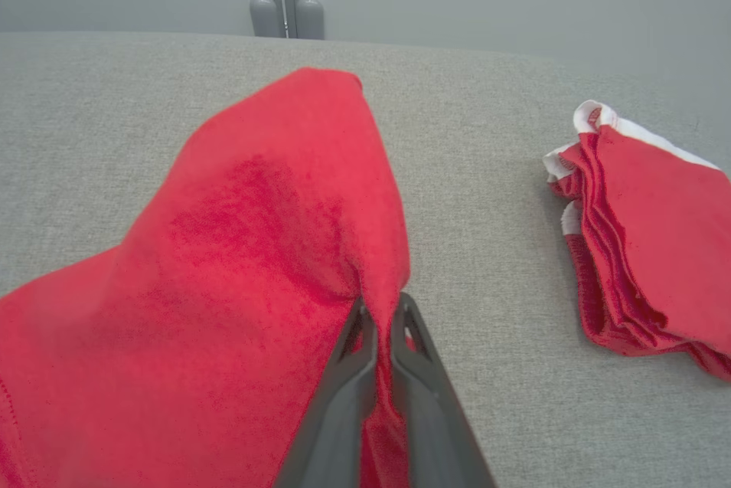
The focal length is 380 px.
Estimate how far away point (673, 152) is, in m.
0.249
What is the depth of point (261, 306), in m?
0.125
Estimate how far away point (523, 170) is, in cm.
27.2
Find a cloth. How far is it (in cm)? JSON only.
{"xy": [684, 289], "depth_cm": 19.0}
